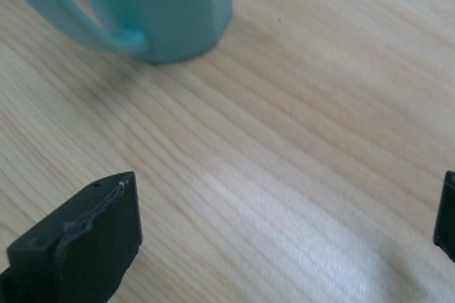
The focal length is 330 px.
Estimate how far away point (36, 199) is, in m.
0.14
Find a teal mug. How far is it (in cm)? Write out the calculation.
Location: (161, 24)
Endpoints: (52, 24), (226, 24)
Apparent size = 226 − 52 = 174 px
Actual size ≈ 8.5 cm
Distance from the camera = focal length × actual size / apparent size = 330 × 8.5 / 174 = 16.1 cm
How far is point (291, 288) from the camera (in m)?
0.12
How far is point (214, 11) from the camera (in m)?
0.17
